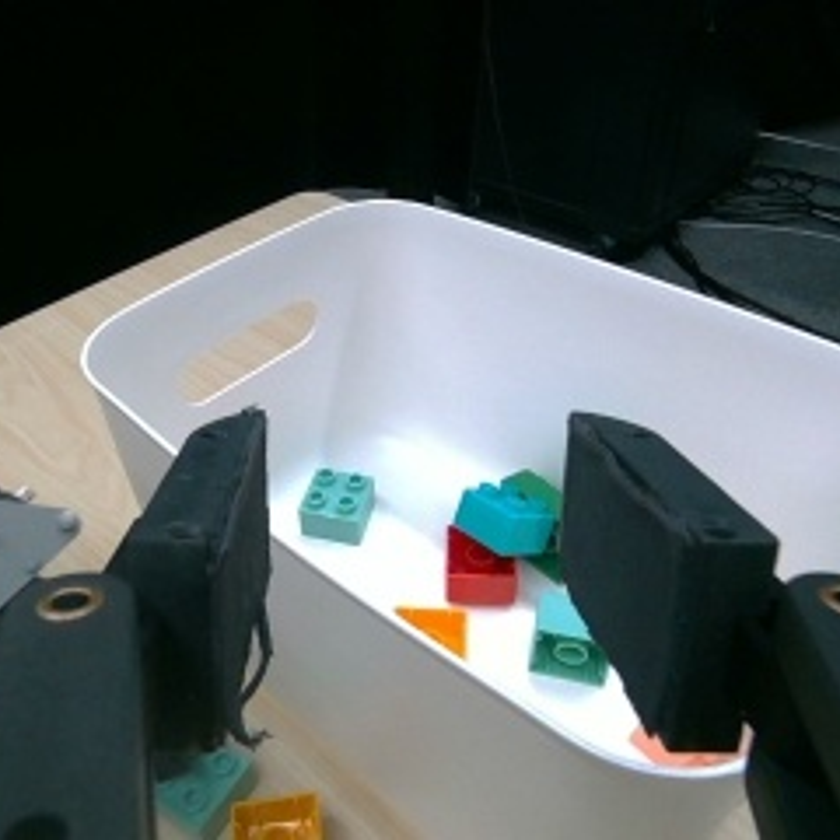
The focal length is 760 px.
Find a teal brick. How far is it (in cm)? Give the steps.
Pixel: (337, 502)
Edge pixels: (330, 541), (343, 469)
Span in the image = sqrt((343 - 330)**2 + (541 - 469)**2) = 73 px
Physical span ~ 3.8 cm
Depth = focal length * physical span / span in the image = 760 * 3.8 / 73 = 39.6 cm
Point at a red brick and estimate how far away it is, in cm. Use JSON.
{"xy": [477, 572], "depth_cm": 34.7}
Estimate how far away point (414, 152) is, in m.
1.736
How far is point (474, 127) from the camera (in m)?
1.858
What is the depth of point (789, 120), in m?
2.201
